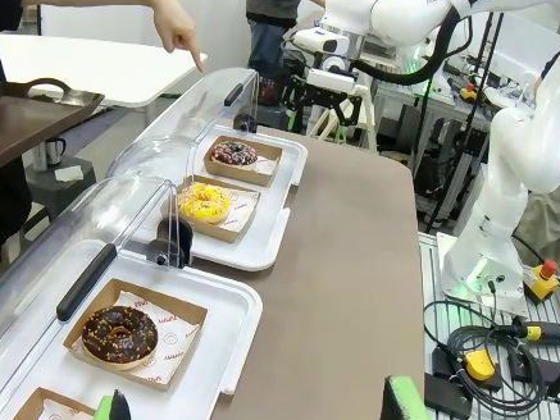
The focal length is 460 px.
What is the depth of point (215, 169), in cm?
89.7
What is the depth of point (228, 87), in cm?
76.9
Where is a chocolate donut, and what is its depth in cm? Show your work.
Pixel: (118, 334)
Edge pixels: (82, 329), (157, 341)
Size in the image = sqrt((157 - 82)^2 + (341 - 329)^2) = 76 px
Actual size: about 9.3 cm
Depth = focal length * actual size / size in the image = 460 * 9.3 / 76 = 56.3 cm
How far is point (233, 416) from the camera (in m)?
0.521
